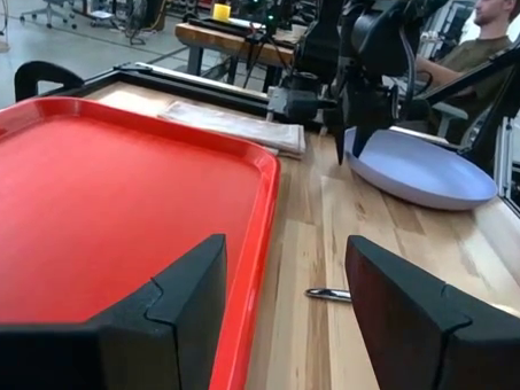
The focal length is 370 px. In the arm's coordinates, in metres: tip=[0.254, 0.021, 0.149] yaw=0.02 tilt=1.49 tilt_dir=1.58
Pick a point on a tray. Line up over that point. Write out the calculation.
Tray: at (68, 192)
Where the gripper would land: below the picture
Offset right in the picture ≈ -0.185 m
Offset up in the picture ≈ 0.251 m
Picture right, in the arm's axes = (cos(yaw), sin(yaw)) = (cos(0.02), sin(0.02)) = (1.000, 0.020)
Picture up, in the arm's axes = (-sin(yaw), cos(yaw)) = (-0.020, 1.000)
Move = offset right × picture right + offset up × picture up = -0.185 × (1.000, 0.020) + 0.251 × (-0.020, 1.000) = (-0.190, 0.247) m
Goal = tip + move = (0.254, 0.021) + (-0.190, 0.247) = (0.064, 0.268) m
Length of the move = √((-0.190)² + 0.247²) = 0.312 m
Already lined up (within 0.02 m)? 0.312 ≥ 0.02, so no
